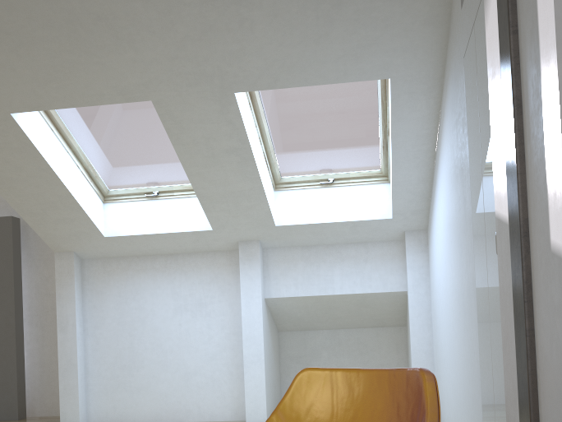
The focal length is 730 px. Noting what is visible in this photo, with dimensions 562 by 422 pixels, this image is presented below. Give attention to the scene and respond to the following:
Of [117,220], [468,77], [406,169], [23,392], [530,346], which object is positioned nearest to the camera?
[530,346]

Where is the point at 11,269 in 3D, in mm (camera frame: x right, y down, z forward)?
(-2957, 640, 7977)

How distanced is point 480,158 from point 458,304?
1.37 meters

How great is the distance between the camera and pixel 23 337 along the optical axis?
8024mm

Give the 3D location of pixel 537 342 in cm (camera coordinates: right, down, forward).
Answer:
(57, 29, 159)

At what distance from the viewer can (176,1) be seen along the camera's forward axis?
14.6 ft

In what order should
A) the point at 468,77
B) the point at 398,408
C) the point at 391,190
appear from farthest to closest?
the point at 391,190, the point at 468,77, the point at 398,408

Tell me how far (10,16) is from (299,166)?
9.19ft

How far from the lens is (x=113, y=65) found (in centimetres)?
490

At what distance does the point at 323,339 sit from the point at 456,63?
4.06 metres

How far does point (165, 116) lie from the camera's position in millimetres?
5348

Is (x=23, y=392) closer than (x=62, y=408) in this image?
No

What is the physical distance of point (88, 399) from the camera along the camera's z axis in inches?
279

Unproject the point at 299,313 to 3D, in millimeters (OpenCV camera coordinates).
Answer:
(188, 1039, 7330)

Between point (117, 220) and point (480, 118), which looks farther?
point (117, 220)

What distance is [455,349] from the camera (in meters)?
4.82

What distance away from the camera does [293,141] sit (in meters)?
6.25

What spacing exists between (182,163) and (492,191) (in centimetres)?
320

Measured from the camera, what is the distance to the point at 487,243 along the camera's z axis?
333 centimetres

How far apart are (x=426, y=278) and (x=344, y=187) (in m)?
1.11

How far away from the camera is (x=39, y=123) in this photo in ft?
19.0

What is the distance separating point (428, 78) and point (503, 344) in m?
3.19
